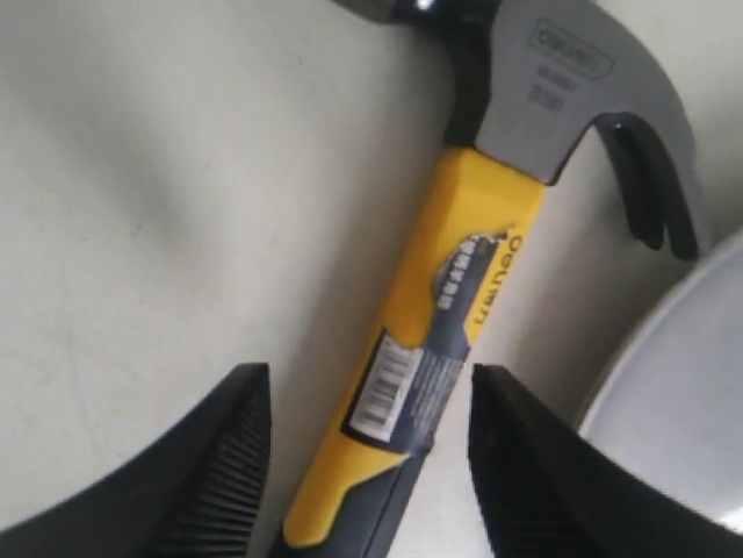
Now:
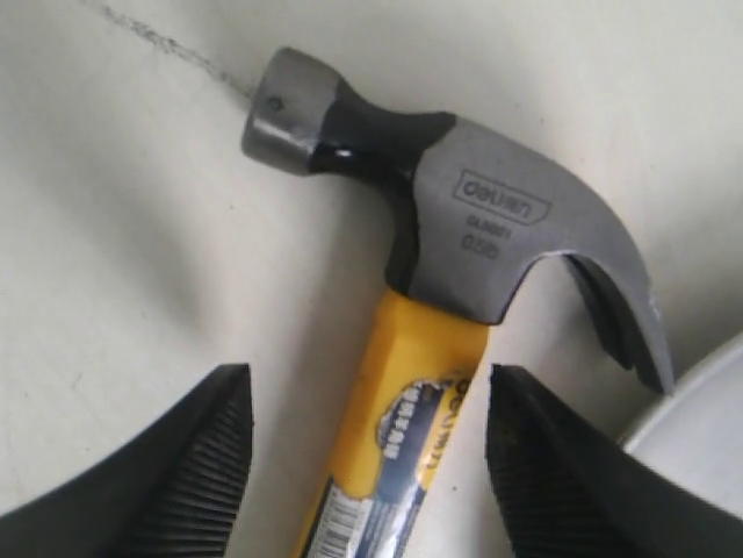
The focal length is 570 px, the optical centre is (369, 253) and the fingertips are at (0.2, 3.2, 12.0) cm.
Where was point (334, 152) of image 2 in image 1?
[414, 1]
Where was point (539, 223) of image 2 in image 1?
[602, 80]
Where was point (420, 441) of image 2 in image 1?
[473, 293]
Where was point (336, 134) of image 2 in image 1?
out of view
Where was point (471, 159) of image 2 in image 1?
[547, 8]
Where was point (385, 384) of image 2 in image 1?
[443, 237]
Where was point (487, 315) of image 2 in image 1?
[544, 173]
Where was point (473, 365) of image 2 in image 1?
[526, 223]
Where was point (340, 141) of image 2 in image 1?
out of view
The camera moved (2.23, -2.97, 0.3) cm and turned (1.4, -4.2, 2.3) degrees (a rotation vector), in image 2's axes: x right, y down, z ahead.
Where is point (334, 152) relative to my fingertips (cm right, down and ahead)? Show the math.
Match in image 1: (414, 1)
Lens distortion: small
With the camera's turn undone = (414, 1) rotated by (-1.4, 4.2, -2.3) degrees = (446, 13)
Parallax in y = 13 - 152 = -139 px
Pixels from centre = 13 - 253 = -240 px
Depth = (focal length * move down - pixels from centre * move ahead) / parallax = (570 * (-2.97) - (-240) * 0.3) / (-139) = (-1692.9 - (-72)) / (-139) = -1620.9 / (-139) = 11.7 cm
Right of the camera = (x - centre x) * depth / focal length = (334 - 369) * 11.7 / 570 = -0.7 cm
Down from the camera = (y - centre y) * depth / focal length = (152 - 253) * 11.7 / 570 = -2.1 cm
Offset = (right, down, depth) - fingertips = (-0.7, -2.1, 11.7) - (0.2, 3.2, 12.0) = (-0.9, -5.3, -0.3) cm
Would the fingertips close on that exact spot? no
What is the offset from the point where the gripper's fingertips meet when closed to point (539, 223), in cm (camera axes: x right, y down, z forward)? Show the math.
Match in image 1: (602, 80)
Lens distortion: small
With the camera's turn undone = (602, 80) rotated by (-1.4, 4.2, -2.3) degrees = (643, 79)
Parallax in y = 79 - 223 = -144 px
Pixels from centre = 79 - 253 = -174 px
Depth = (focal length * move down - pixels from centre * move ahead) / parallax = (570 * (-2.97) - (-174) * 0.3) / (-144) = (-1692.9 - (-52.2)) / (-144) = -1640.7 / (-144) = 11.4 cm
Right of the camera = (x - centre x) * depth / focal length = (539 - 369) * 11.4 / 570 = 3.4 cm
Down from the camera = (y - centre y) * depth / focal length = (223 - 253) * 11.4 / 570 = -0.6 cm
Offset = (right, down, depth) - fingertips = (3.4, -0.6, 11.4) - (0.2, 3.2, 12.0) = (3.2, -3.8, -0.6) cm
Would the fingertips close on that exact spot? no
